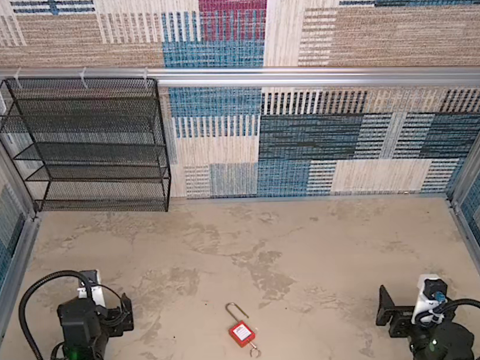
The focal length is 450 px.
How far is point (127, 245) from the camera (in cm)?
114.1
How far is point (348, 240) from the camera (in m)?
1.15
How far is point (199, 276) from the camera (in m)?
1.08
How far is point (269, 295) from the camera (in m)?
1.04
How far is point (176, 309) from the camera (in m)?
1.02
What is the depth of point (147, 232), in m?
1.17
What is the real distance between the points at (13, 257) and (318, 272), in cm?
79.6
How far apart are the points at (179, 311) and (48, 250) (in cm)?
39.1
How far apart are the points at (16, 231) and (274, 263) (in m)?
0.70
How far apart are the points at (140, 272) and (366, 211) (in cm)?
62.6
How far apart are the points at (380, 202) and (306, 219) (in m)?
0.23
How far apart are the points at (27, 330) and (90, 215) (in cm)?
51.8
